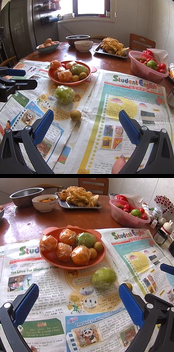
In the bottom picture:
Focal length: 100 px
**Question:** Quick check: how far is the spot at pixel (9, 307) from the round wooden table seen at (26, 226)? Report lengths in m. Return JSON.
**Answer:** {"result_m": 0.316}

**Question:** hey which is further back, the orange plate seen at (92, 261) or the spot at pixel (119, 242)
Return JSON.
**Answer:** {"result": "spot at pixel (119, 242)"}

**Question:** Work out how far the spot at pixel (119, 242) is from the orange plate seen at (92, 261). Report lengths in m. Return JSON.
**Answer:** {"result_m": 0.139}

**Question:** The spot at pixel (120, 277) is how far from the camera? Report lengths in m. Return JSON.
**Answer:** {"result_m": 0.232}

